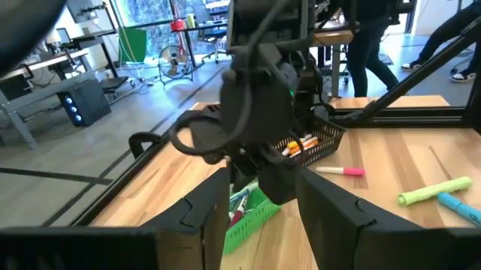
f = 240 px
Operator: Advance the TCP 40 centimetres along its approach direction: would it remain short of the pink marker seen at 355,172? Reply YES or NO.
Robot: NO
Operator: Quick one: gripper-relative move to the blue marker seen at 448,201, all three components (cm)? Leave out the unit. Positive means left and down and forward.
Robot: -29.6, 15.6, 20.9
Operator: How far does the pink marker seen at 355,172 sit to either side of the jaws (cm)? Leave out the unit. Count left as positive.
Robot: -19.9
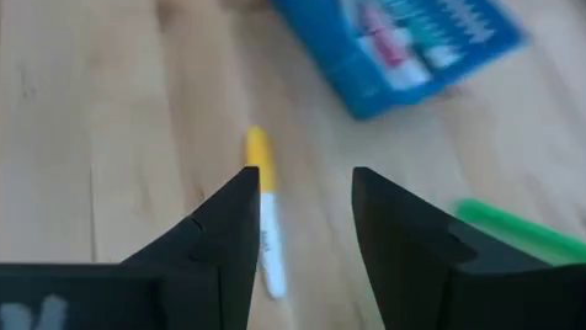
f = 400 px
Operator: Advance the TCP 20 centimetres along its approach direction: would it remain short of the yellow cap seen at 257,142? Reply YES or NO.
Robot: NO
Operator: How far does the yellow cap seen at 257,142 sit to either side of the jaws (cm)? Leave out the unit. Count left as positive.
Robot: 1.8
